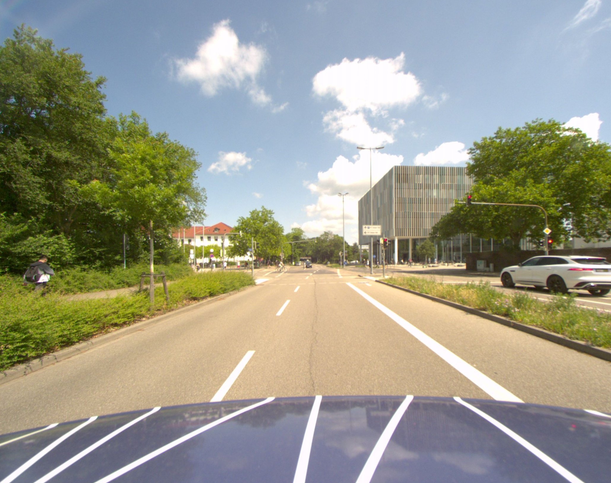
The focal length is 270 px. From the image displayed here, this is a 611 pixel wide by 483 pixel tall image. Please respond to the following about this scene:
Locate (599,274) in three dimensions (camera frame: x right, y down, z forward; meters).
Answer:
(11.26, 1.27, 9.64)

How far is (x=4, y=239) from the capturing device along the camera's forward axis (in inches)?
397

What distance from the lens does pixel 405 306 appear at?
878 centimetres

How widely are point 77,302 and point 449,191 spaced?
85457 mm

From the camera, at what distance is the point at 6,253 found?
408 inches

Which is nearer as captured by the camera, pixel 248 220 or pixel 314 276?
pixel 314 276

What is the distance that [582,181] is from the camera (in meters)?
22.0

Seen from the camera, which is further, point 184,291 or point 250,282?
point 250,282

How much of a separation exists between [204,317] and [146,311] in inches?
63.9

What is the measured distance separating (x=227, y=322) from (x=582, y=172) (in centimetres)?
3124

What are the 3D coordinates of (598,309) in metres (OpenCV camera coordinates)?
(9.33, 2.15, 7.94)

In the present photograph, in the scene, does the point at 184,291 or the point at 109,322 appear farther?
the point at 184,291

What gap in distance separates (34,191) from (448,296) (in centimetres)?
1578

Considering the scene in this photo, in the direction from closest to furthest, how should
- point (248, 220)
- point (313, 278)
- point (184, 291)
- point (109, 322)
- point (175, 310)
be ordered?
point (109, 322) → point (175, 310) → point (184, 291) → point (313, 278) → point (248, 220)

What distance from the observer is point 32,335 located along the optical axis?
4257 millimetres

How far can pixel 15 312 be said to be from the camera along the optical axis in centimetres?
475

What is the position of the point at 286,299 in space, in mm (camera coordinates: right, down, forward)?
(-798, 2532, 11459)

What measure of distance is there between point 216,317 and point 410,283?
1079 cm

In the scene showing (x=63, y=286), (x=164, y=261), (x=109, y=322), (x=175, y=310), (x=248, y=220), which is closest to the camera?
(x=109, y=322)

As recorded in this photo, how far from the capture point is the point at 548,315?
632 centimetres

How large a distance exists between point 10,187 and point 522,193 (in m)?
33.5

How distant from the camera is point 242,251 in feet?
172

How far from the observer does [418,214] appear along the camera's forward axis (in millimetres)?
75134
